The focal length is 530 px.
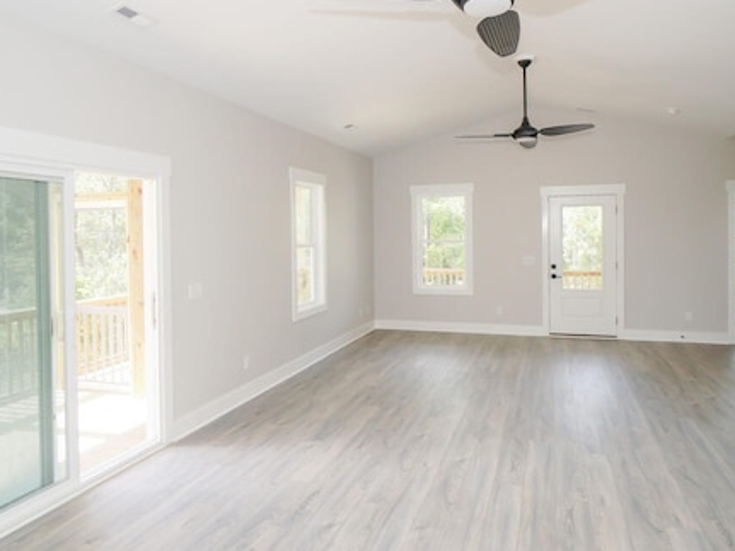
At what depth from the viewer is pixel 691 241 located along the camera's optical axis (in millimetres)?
7109

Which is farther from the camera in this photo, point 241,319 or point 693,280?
point 693,280

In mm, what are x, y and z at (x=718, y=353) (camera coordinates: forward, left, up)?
(6527, -4397, -972)

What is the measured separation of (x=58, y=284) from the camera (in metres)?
3.21

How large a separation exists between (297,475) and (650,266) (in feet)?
19.7

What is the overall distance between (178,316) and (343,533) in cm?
211

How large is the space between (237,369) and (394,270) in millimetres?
3985

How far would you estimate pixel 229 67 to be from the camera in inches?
155

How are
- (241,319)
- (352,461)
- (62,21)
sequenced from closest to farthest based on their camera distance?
1. (62,21)
2. (352,461)
3. (241,319)

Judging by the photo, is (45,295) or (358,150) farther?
(358,150)

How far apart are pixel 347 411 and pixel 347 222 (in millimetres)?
3389

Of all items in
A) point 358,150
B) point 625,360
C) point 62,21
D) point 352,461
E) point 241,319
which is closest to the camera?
point 62,21

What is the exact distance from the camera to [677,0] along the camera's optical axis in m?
3.14

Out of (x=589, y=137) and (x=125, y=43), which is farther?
(x=589, y=137)

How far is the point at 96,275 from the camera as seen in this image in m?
6.54

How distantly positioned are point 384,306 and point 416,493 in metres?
5.40

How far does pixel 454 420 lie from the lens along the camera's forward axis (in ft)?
14.6

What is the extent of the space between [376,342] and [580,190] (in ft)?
12.1

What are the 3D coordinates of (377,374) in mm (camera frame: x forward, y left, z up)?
(5920, -122, -1082)

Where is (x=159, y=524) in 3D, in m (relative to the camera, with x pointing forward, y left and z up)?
(2.97, 1.11, -1.33)

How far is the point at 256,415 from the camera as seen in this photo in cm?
464

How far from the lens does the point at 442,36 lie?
4015 mm

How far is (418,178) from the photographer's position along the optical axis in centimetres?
822
